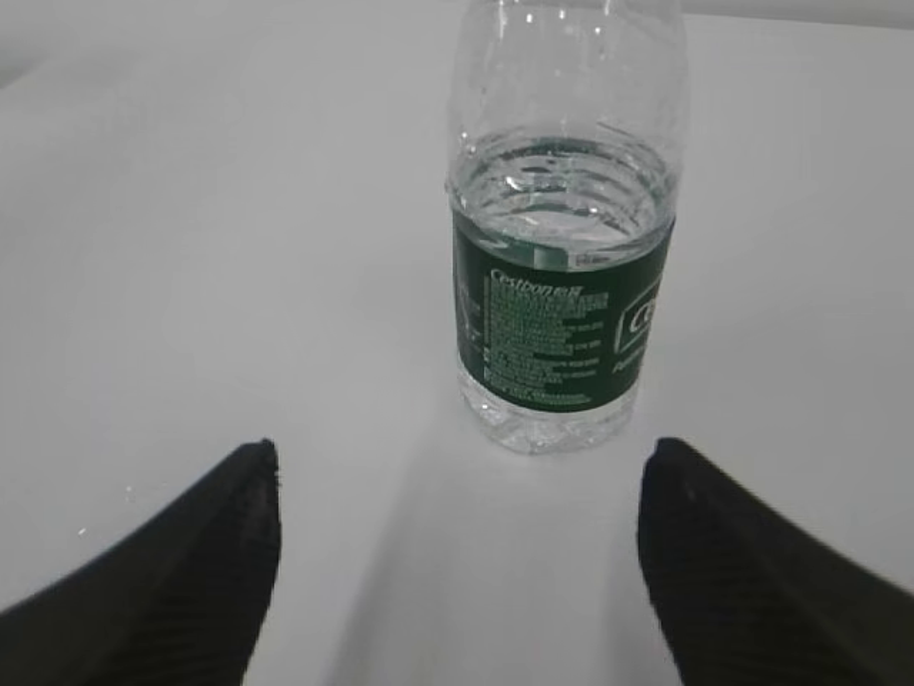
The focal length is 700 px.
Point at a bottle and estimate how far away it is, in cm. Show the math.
Pixel: (529, 303)
Opposite edges: (454, 227), (671, 227)
Size in pixels = 671 - 454 = 217 px
Real size ≈ 5.5 cm
Depth = focal length × real size / size in pixels = 700 × 5.5 / 217 = 17.7 cm
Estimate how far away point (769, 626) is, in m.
0.08
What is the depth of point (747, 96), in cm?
38.6
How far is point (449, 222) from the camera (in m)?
0.32
